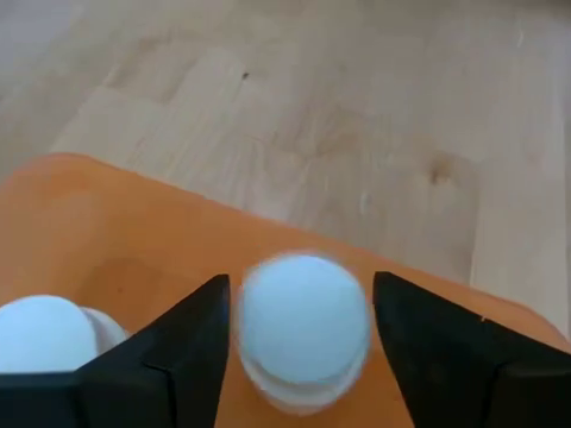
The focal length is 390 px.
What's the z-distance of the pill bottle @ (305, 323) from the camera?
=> 88 mm
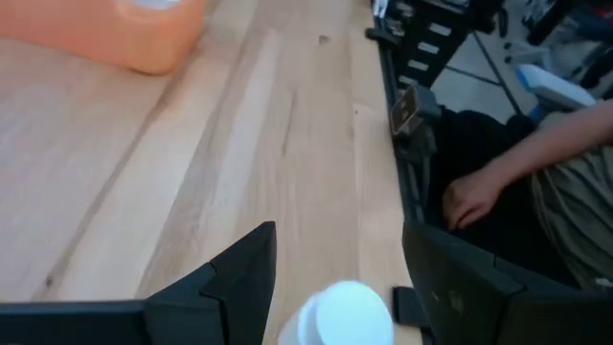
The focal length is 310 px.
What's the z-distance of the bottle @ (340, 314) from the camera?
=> 121 mm
